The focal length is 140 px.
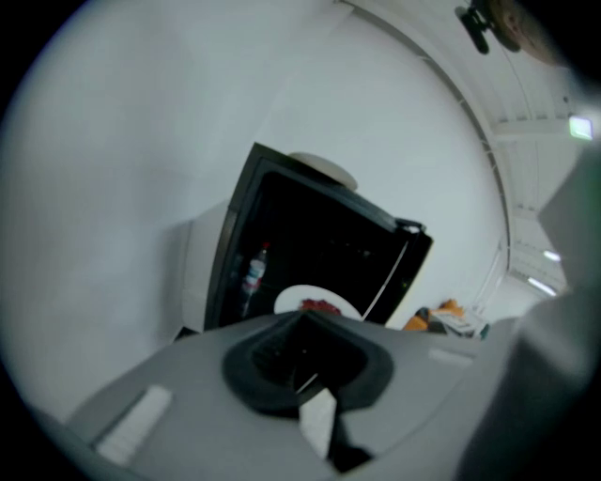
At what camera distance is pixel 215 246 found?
583mm

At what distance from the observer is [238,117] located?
0.457 m

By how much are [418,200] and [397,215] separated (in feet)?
0.684

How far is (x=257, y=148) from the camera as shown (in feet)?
0.630

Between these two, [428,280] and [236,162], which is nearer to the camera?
[236,162]

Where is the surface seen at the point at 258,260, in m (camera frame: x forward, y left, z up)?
(0.516, 0.162, -0.074)

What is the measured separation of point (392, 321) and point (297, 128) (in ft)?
5.004

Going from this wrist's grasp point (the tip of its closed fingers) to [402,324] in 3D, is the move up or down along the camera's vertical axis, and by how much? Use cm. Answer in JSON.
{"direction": "down", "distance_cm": 75.3}

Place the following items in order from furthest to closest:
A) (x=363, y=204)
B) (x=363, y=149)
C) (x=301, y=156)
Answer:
(x=363, y=149)
(x=363, y=204)
(x=301, y=156)

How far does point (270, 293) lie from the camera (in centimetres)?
59.4

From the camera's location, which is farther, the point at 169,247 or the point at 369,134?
the point at 369,134

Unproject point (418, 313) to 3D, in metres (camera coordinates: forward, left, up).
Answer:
(1.063, -1.136, -0.706)

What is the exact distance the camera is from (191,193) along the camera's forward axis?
45.8 centimetres

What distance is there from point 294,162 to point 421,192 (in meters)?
0.939

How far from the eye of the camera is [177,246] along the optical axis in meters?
0.482

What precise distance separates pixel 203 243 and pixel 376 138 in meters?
0.993

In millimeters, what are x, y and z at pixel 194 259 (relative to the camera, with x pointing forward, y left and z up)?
(579, 509, -89)

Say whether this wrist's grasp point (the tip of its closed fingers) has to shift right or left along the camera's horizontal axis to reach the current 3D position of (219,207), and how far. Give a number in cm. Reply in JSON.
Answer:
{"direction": "left", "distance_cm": 35.9}

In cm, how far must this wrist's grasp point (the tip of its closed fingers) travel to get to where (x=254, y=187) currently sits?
18.7

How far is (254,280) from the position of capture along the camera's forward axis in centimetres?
51.6

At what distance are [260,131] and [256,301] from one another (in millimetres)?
738

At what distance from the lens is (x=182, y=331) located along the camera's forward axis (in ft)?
2.138

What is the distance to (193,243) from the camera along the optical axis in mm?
561

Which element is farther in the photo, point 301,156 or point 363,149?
point 363,149

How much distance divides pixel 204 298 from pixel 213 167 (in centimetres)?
64.1

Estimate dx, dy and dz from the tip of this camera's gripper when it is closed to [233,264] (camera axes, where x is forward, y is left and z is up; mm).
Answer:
(132, 133, 11)

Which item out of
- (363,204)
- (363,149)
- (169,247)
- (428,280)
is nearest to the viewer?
(363,204)
